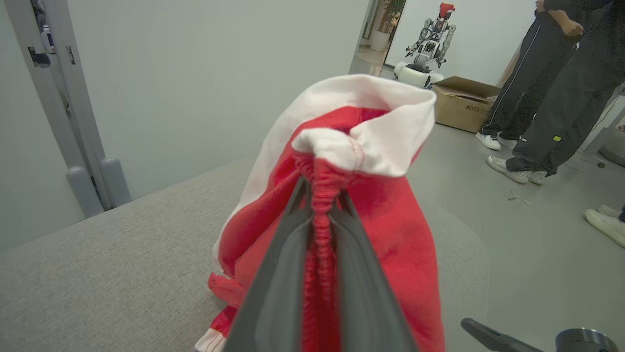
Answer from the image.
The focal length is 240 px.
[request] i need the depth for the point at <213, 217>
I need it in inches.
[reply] 13.7 in.
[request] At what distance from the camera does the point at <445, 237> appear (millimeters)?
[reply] 444 mm.
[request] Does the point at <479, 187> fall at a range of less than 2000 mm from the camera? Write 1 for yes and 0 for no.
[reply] 1
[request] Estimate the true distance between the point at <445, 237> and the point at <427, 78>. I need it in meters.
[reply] 2.957 m.
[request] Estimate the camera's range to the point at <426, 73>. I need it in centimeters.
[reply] 303.9 cm.
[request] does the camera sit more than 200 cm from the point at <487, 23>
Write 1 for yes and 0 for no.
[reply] 1
